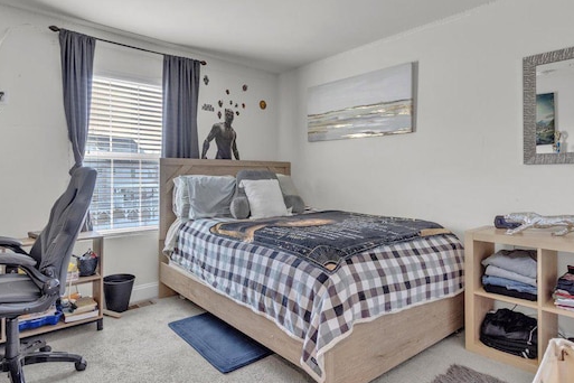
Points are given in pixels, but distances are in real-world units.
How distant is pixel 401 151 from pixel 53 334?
10.6ft

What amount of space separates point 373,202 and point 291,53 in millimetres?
1796

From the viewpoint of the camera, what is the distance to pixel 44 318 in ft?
7.82

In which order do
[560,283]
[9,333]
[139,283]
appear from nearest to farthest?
[9,333]
[560,283]
[139,283]

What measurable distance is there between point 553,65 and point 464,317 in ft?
5.97

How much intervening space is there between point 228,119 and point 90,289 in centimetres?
222

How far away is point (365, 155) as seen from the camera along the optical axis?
142 inches

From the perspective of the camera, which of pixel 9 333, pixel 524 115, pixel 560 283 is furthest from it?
pixel 524 115

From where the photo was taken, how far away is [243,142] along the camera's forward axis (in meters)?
4.13

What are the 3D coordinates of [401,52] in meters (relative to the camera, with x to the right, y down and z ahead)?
(1.05, -1.29, 3.27)

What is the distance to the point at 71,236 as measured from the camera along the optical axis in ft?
5.88

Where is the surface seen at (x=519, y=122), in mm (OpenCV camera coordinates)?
(1670, -500, 2621)

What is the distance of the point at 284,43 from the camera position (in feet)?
11.2

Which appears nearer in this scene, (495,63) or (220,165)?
(495,63)

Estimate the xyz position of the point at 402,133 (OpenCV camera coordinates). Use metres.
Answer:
(1.06, -0.54, 3.29)

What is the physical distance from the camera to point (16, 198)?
257cm

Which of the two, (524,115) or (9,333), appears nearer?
(9,333)

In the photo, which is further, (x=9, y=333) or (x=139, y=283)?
(x=139, y=283)

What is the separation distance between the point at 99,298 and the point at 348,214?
2240 mm

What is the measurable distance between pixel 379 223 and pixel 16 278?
245 centimetres

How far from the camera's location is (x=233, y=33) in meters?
3.14

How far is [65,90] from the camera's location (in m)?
2.75

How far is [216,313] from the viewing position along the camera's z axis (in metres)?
2.51
